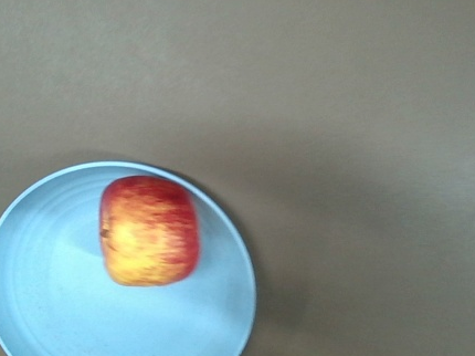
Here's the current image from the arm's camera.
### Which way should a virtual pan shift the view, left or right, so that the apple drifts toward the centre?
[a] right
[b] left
b

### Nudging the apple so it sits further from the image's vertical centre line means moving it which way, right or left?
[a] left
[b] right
a

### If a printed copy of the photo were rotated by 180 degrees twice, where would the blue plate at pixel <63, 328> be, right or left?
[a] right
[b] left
b

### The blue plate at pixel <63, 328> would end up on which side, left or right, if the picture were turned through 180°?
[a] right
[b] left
a

